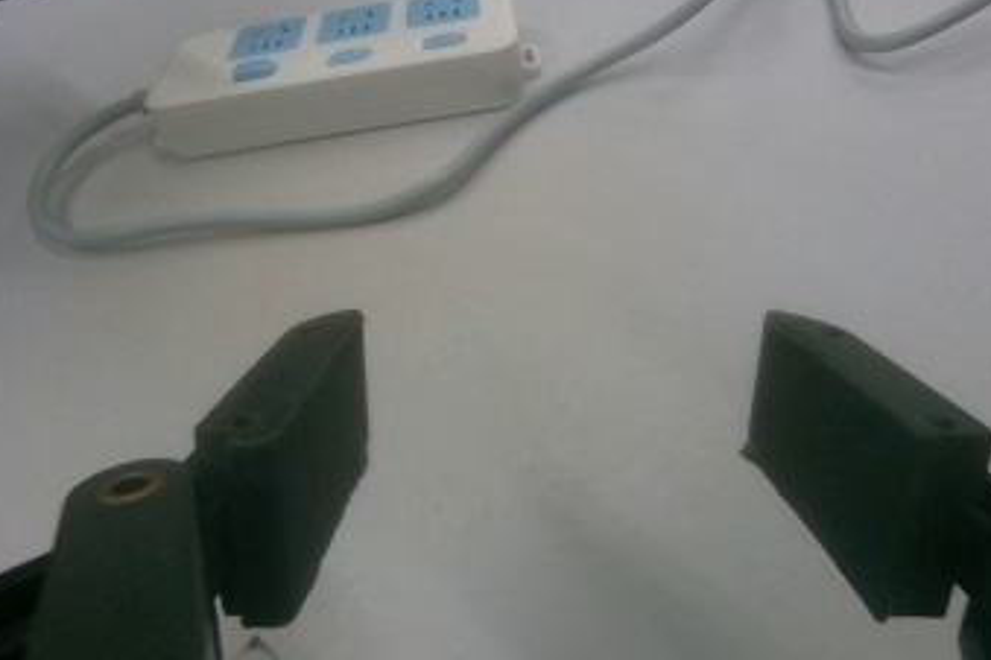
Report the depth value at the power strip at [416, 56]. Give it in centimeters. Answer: 26.2 cm or so.
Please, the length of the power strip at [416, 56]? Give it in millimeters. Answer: About 162 mm, I think.
